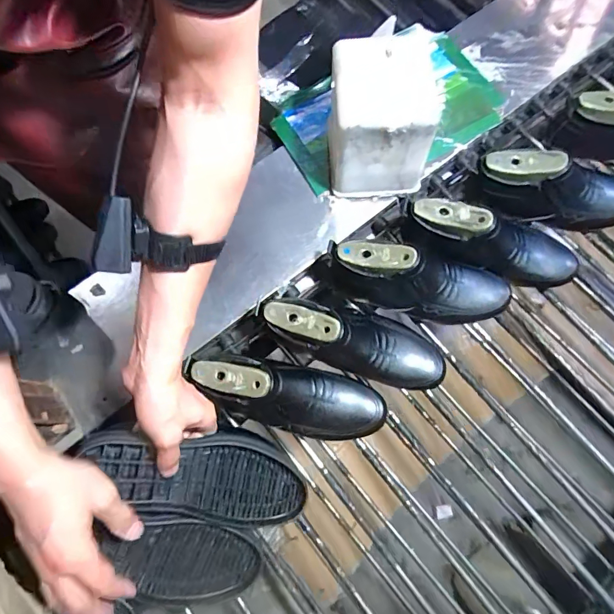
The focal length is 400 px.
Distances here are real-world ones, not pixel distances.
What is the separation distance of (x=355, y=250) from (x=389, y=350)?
155 mm

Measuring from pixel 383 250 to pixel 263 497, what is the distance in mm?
373

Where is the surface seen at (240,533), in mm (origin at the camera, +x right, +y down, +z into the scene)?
(-87, 295, 522)

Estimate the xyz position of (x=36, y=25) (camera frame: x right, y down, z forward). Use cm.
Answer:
(-24.5, -25.4, 36.2)

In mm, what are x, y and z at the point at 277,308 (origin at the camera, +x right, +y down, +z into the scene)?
(-41, 3, 562)

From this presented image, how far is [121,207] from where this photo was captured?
0.36 meters

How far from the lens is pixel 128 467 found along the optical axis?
18.14 inches

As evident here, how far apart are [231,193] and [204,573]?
469 millimetres

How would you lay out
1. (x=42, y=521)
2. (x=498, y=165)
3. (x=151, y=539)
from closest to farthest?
(x=42, y=521)
(x=151, y=539)
(x=498, y=165)

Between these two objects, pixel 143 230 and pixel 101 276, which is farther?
pixel 101 276

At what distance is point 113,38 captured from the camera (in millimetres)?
419

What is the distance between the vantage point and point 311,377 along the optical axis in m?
0.56

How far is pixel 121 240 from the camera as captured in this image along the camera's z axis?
0.37 metres

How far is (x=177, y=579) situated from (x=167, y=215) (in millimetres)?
443

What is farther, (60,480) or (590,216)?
(590,216)

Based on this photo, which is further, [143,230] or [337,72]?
[337,72]

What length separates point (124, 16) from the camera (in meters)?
0.41

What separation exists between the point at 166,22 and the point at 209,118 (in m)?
0.07

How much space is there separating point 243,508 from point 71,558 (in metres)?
0.22

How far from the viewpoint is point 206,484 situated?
1.640 ft

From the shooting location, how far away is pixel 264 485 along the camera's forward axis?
52.9 centimetres

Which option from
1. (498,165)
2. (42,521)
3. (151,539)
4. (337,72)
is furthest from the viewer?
(498,165)

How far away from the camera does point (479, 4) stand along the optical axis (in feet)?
4.67
